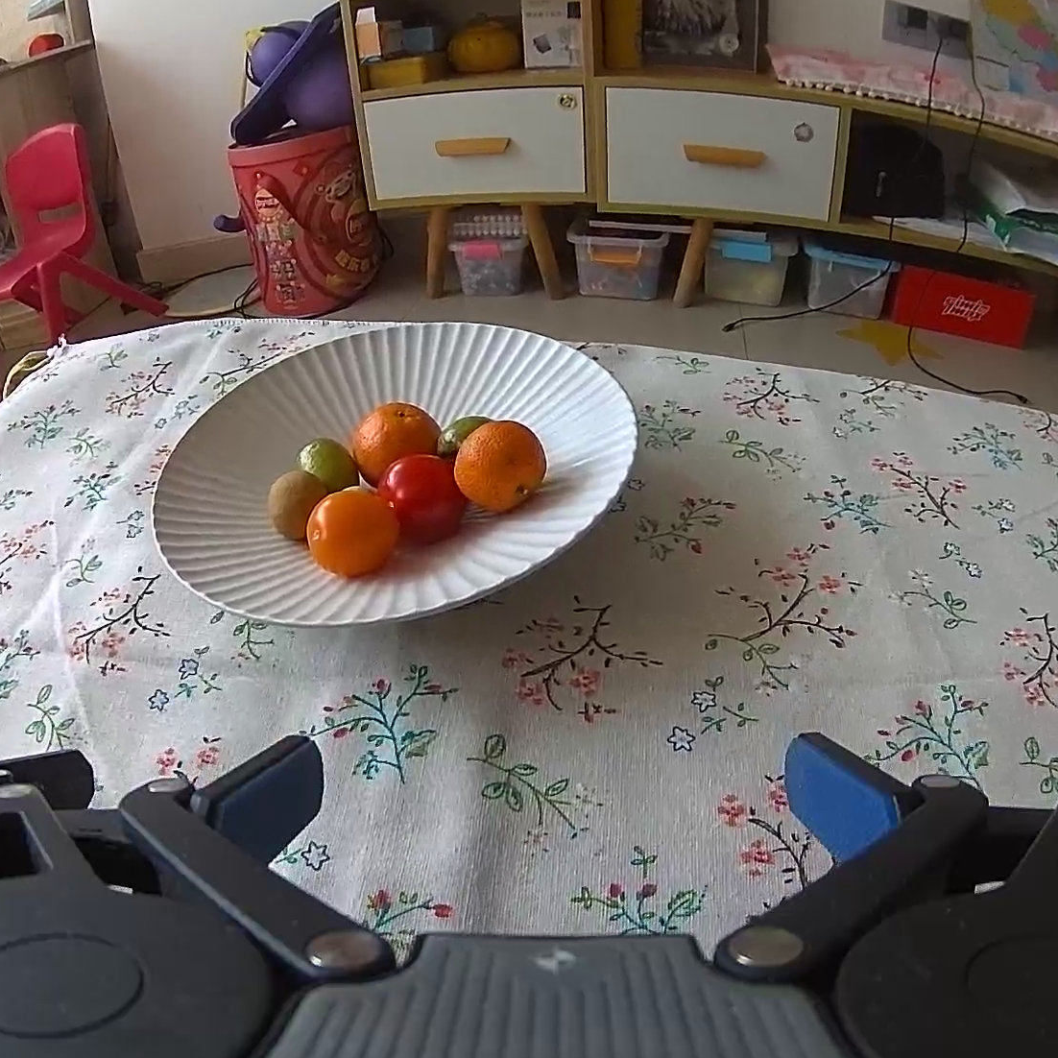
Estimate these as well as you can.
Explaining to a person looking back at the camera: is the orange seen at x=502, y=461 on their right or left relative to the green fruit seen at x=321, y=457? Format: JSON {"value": "left"}
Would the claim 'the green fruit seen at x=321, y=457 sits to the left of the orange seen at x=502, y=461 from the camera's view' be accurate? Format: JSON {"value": "yes"}
